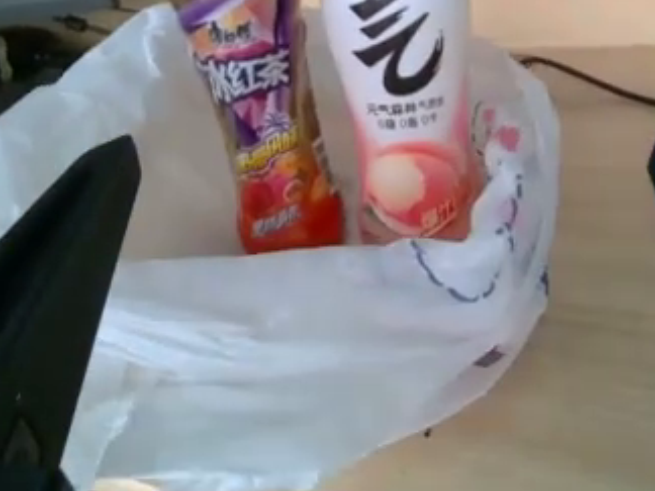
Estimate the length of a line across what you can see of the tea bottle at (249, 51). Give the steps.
Physical size ≈ 5.6 cm
Edge pixels: (194, 63), (303, 41)
Size in the image = √((303 - 194)² + (63 - 41)²) = 111 px
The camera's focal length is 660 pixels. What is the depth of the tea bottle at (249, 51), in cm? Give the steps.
Distance from the camera = focal length · physical size / size in the image = 660 · 5.6 / 111 = 33.3 cm
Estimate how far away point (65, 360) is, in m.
0.09
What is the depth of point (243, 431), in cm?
21.6
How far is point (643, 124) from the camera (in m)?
0.46
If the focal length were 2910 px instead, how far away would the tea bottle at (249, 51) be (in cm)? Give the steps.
Distance from the camera = focal length · physical size / size in the image = 2910 · 5.6 / 111 = 146.8 cm
